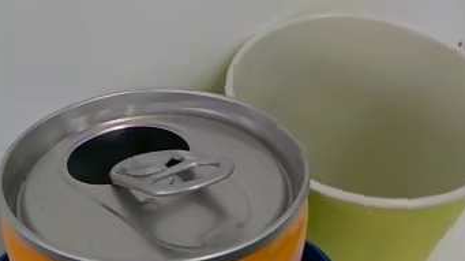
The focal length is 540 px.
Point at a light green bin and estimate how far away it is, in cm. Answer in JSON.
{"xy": [379, 159], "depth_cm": 51.0}
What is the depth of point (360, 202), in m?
0.34
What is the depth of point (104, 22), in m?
0.36
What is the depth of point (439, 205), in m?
0.33
